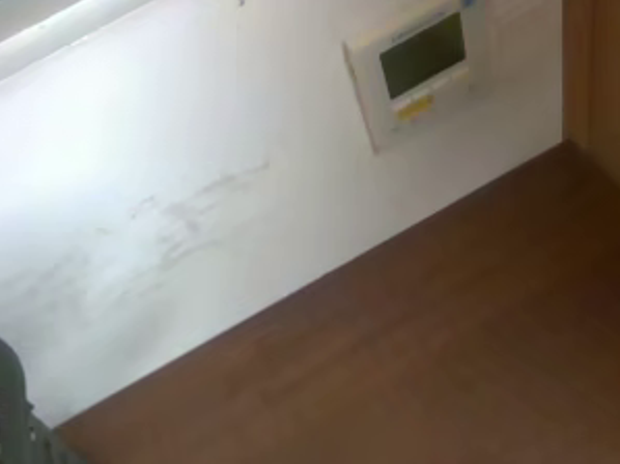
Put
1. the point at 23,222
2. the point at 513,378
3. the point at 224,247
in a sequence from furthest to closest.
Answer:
the point at 224,247
the point at 513,378
the point at 23,222

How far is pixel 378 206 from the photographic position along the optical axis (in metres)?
0.709

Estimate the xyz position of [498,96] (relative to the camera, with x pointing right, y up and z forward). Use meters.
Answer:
(0.190, 0.136, 0.672)

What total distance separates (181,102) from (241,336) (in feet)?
0.963

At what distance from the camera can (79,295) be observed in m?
0.621

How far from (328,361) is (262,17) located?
34.2cm

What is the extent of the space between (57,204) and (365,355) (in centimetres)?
32.2

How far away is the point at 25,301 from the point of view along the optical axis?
601mm

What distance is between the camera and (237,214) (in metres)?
0.635

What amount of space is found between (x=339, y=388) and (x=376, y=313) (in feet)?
0.295

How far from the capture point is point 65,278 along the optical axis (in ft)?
1.969

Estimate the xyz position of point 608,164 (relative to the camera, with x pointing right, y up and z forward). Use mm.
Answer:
(324, 73, 717)

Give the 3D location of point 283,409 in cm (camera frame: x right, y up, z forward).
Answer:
(-2.6, -17.6, 66.3)

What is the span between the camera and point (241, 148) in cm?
58.5

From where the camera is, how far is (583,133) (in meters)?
0.734

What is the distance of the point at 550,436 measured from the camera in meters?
0.574

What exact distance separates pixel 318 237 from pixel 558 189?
0.896ft

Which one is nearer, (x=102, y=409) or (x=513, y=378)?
(x=513, y=378)

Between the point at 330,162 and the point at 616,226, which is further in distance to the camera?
the point at 616,226

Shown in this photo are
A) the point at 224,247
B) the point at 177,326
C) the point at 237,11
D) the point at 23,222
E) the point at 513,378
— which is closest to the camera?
the point at 237,11

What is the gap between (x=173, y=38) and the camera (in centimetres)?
49.3

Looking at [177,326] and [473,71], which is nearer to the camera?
[473,71]

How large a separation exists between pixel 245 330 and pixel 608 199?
415 millimetres
